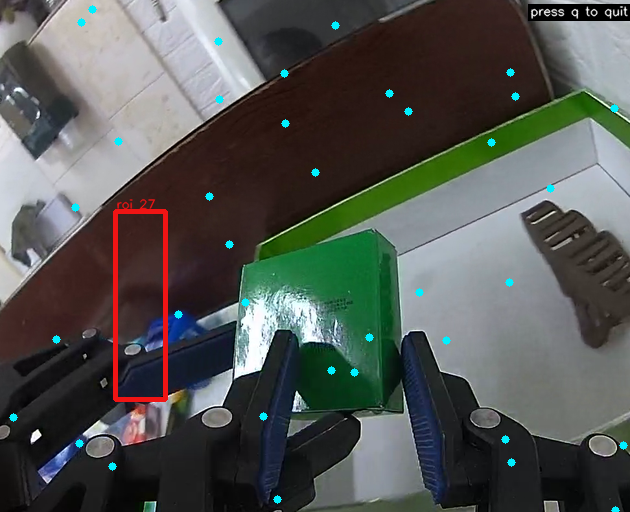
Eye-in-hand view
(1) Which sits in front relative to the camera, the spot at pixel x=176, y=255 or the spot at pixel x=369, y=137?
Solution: the spot at pixel x=369, y=137
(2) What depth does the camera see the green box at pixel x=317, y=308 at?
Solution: about 0.127m
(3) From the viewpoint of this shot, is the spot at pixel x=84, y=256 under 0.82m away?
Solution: yes
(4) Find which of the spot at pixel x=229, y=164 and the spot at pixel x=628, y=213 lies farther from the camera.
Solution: the spot at pixel x=229, y=164
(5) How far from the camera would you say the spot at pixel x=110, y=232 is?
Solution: about 0.330m
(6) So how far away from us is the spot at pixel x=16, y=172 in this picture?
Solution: about 0.861m
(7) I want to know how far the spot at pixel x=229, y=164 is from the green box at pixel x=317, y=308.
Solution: about 0.189m
